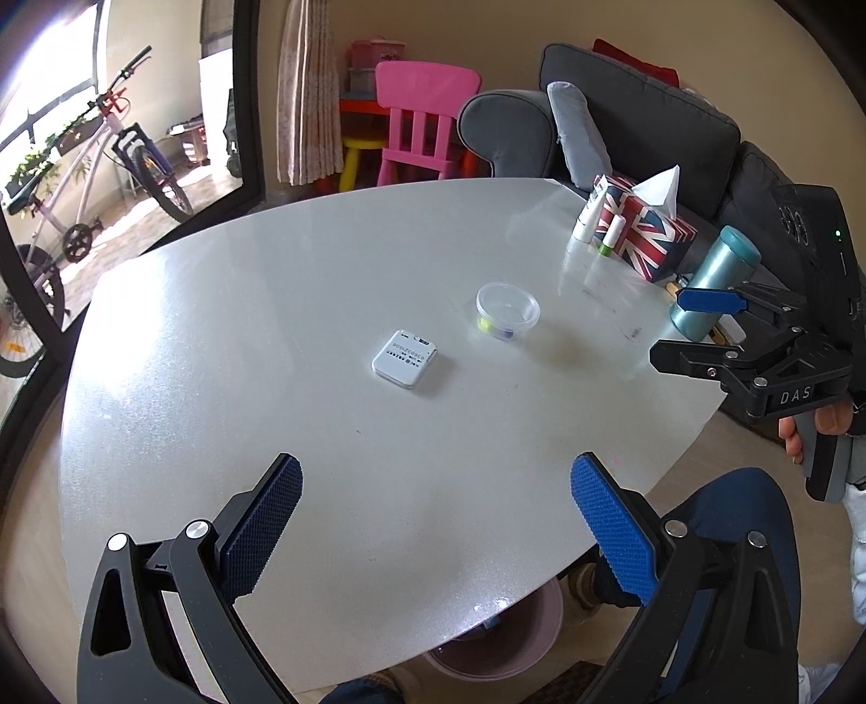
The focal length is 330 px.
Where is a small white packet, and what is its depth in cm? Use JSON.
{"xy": [405, 359], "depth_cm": 26.5}
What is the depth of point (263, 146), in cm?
105.5
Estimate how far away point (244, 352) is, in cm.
25.8
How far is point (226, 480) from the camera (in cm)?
19.2
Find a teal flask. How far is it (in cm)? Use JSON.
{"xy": [715, 282], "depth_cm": 28.9}
